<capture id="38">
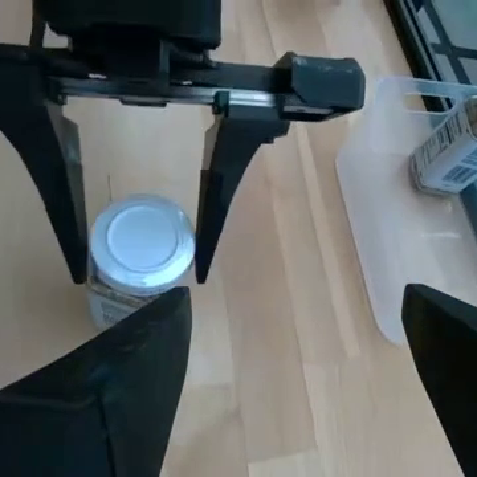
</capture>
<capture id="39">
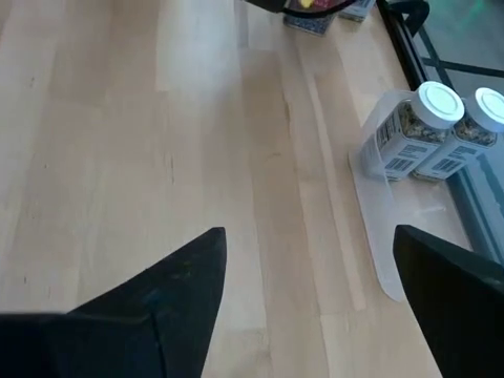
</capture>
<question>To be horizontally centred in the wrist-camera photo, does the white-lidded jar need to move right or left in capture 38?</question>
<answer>Right</answer>
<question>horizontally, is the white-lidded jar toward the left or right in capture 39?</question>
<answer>Right</answer>
